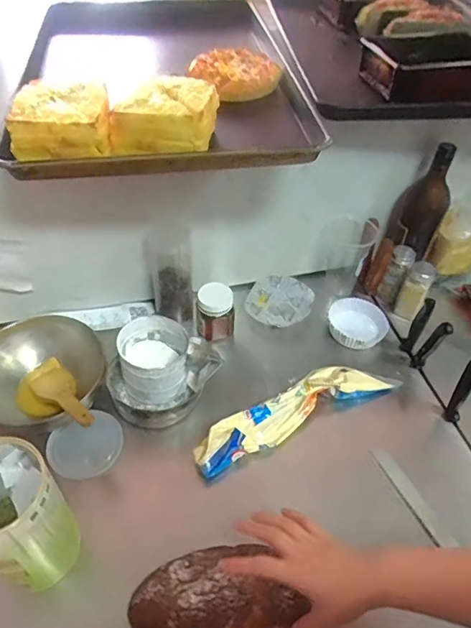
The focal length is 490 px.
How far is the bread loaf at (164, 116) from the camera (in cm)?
63.8
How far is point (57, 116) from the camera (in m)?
0.588
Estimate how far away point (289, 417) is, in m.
0.781
